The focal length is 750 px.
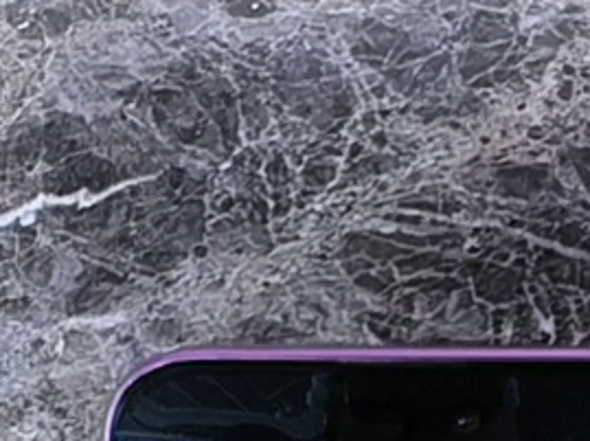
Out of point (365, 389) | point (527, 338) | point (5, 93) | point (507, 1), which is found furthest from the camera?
point (5, 93)

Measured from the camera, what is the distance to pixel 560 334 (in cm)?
15.5

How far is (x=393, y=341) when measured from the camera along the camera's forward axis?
16.2 cm

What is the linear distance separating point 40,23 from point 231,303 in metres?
0.106

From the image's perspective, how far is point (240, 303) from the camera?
17.2cm

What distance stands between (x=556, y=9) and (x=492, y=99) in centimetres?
3.1

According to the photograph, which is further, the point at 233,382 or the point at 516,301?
the point at 516,301

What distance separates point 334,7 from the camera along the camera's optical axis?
19.0cm

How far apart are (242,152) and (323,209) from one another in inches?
1.00

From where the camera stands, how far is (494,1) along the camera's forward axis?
0.182 meters

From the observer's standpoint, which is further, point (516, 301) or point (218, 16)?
point (218, 16)

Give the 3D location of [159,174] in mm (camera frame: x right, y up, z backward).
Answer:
(-34, 12, -186)

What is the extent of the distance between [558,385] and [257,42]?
0.440 feet

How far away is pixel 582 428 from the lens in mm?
80

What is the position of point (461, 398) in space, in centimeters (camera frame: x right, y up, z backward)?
(1.9, -2.0, -8.3)

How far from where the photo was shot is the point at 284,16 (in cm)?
19.3

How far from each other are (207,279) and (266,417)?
9.2cm

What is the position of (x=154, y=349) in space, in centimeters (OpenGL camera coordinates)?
(-3.3, -3.0, -17.4)

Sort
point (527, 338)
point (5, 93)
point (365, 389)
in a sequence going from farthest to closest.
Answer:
point (5, 93) > point (527, 338) > point (365, 389)

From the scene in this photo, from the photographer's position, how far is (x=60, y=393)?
0.176 m

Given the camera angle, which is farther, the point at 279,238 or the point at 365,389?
the point at 279,238

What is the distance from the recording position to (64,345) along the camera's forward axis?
0.587 ft

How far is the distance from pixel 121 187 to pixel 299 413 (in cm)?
11.5
